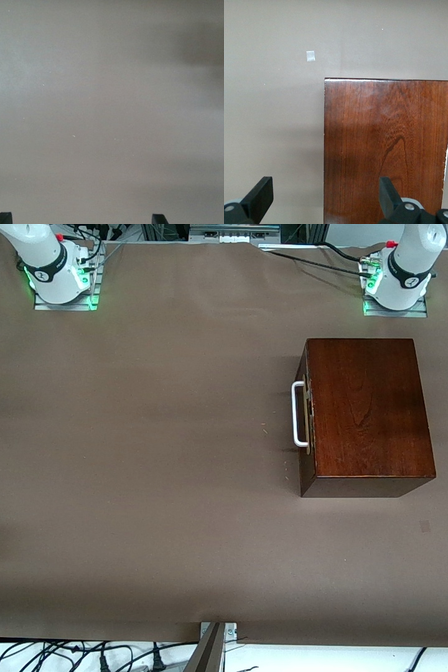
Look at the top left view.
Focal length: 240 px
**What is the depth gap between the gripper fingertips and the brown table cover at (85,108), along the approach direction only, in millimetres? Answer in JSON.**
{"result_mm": 426}

